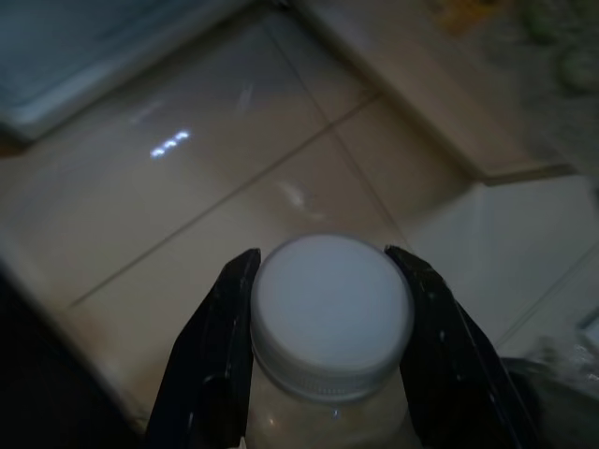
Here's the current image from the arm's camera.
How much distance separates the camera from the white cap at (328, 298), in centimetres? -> 8
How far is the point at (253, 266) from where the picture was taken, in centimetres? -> 9
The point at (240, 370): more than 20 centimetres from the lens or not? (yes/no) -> no
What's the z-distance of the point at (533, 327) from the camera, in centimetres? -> 85
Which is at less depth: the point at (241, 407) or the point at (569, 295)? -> point at (241, 407)
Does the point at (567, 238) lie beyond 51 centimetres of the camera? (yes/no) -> yes
